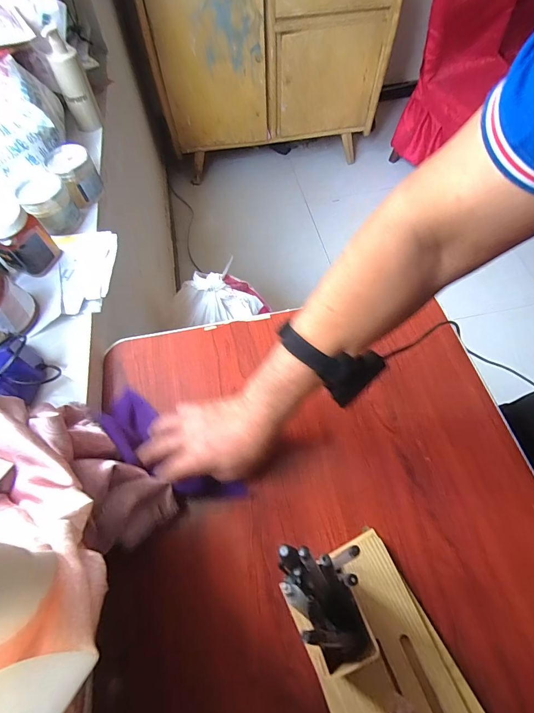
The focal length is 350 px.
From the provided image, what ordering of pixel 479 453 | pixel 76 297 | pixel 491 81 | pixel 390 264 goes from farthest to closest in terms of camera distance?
pixel 491 81 → pixel 76 297 → pixel 479 453 → pixel 390 264

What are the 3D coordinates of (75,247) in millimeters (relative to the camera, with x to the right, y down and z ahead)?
(-337, -193, 596)

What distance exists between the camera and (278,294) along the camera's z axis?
2.106 metres

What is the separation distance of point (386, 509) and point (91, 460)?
35.0 centimetres

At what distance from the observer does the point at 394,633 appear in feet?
1.248

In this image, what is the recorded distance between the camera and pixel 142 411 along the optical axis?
1.638 feet

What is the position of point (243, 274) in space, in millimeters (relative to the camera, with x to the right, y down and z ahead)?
(-141, -486, 2038)

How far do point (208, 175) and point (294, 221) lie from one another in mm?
541

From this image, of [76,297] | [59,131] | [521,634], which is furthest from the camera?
[59,131]

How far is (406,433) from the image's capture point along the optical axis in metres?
0.492

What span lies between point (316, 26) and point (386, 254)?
1.662 metres

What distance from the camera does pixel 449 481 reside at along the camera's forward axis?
1.524 feet

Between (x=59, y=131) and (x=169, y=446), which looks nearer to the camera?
(x=169, y=446)

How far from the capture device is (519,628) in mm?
407

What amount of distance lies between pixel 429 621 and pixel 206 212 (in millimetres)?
1841

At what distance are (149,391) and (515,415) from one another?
0.620 metres

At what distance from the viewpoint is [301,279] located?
213.8 centimetres

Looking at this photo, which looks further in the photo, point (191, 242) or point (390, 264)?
point (191, 242)

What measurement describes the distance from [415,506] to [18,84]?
94.0 cm

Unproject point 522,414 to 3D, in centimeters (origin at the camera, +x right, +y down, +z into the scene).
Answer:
(43.9, 9.7, 63.2)

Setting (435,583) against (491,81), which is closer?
(435,583)

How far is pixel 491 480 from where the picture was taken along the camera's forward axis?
469 mm

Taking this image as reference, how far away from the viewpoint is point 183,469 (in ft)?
1.369
